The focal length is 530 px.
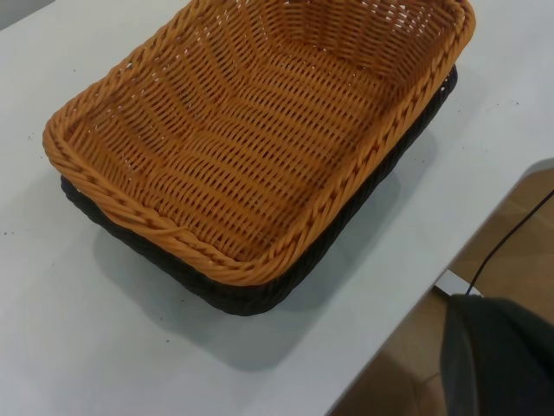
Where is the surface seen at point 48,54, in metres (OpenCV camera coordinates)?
(-0.278, -0.190, 0.637)

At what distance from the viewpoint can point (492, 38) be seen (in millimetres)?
666

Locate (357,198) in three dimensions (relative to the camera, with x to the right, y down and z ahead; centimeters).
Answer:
(6.1, -1.2, 43.1)

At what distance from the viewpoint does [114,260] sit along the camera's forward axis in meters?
0.491

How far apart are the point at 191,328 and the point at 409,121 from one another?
0.251 meters

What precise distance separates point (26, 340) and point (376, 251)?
1.041 feet

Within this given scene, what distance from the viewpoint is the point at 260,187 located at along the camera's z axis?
516mm

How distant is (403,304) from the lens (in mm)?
479

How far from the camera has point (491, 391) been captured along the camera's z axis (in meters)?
0.081

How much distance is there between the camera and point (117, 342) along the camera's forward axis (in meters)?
0.449

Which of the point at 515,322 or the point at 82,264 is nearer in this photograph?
the point at 515,322

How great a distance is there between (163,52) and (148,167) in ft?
0.366

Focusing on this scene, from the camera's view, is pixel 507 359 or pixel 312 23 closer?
pixel 507 359

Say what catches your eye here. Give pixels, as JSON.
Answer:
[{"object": "thin black cable", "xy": [505, 238]}]

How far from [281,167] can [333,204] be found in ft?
0.483

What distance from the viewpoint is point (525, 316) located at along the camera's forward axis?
4.42 inches

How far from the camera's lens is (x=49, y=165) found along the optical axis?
54.9 centimetres
